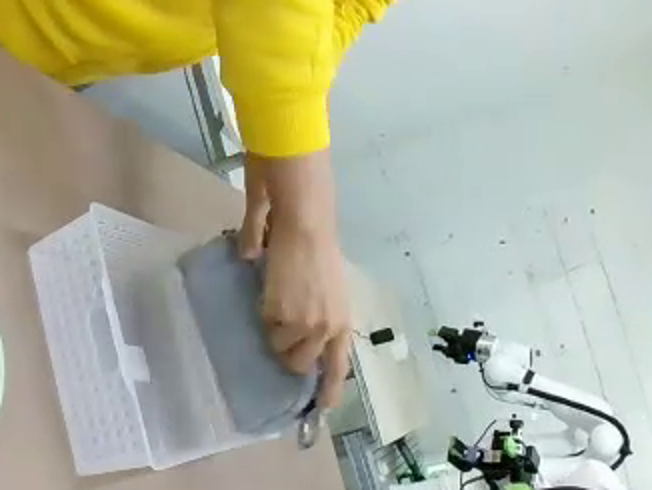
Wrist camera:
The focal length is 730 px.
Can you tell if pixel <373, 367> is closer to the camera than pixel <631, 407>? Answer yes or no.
yes
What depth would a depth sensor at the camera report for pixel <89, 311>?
53 centimetres
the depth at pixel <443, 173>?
376 centimetres
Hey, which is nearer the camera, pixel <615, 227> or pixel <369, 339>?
pixel <369, 339>
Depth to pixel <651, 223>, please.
345 centimetres
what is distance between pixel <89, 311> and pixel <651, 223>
346 centimetres
